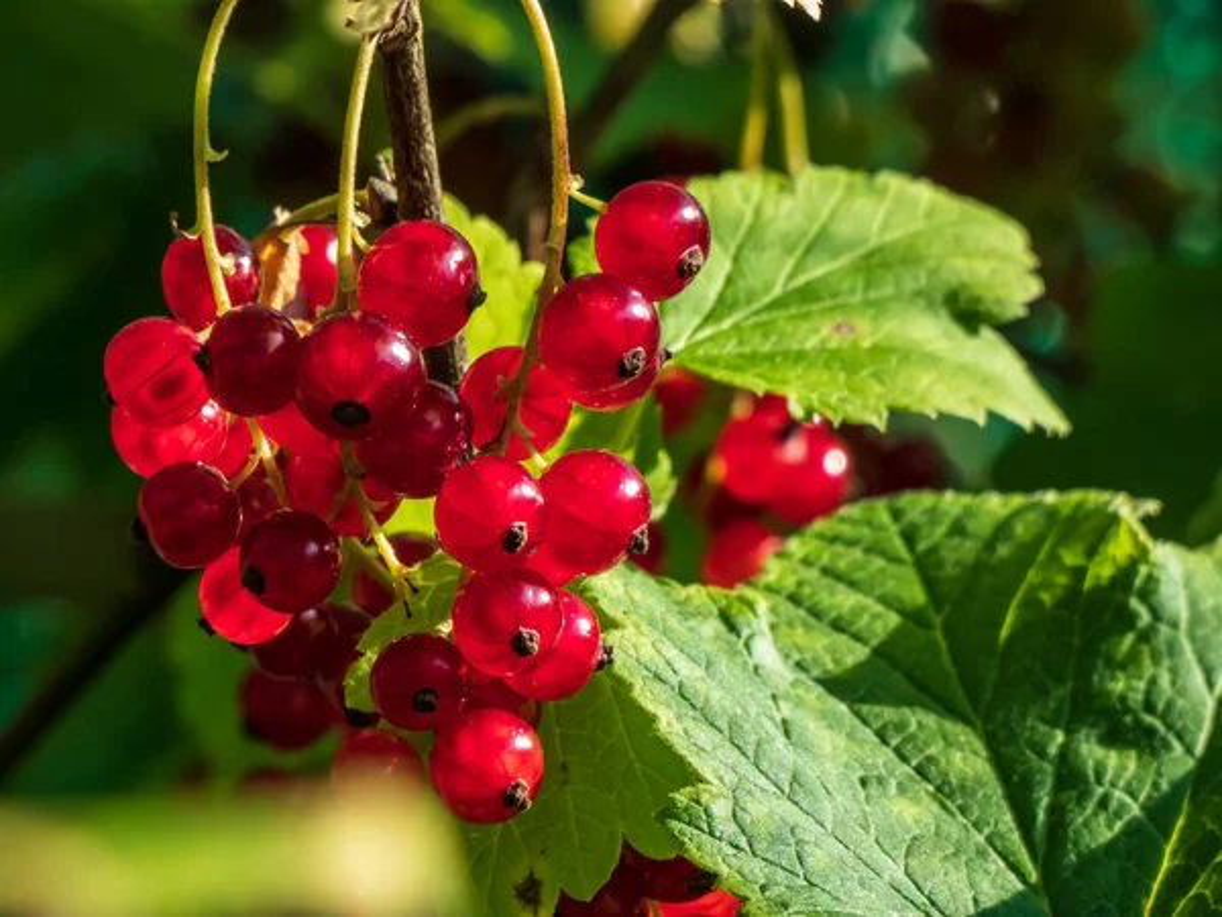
Q1. Depth-wise, the cluster of red currants at (385,439) or the serrated green leaf at (862,296): which comes first?
A1. the cluster of red currants

Q2. Depth of the berry stem at (351,176) from the viewer? Measure in inches.
A2. 6.9 in

Q3. How far does the camera sit from the bright red fruit at (591,514)? Measure in inches.
A3. 7.0 in

Q4. Distance of the surface at (685,722) from the lens? Measure in inches.
A4. 7.3 in

Q5. How far are the cluster of red currants at (385,439) and the berry stem at (351,176) from each other? Measure in inches.
A5. 0.7 in

Q6. Estimate depth: the surface at (605,327). Measure in inches.
A6. 6.9 in

Q7. Please determine how far apart the serrated green leaf at (862,296) and the bright red fruit at (591,514) are. Measure in inches.
A7. 2.6 in

Q8. From this vantage point, how far off is the surface at (779,600)? Measure in inches.
A8. 8.3 in

